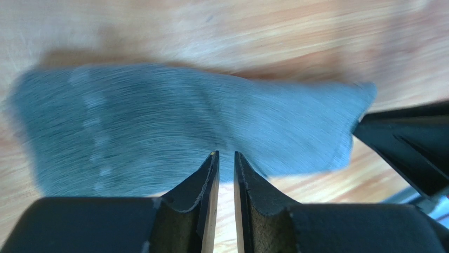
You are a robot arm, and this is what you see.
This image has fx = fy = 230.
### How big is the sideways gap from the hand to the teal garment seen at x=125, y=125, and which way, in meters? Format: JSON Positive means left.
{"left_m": 0.067}

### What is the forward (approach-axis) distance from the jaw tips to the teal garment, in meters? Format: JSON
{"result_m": 0.017}

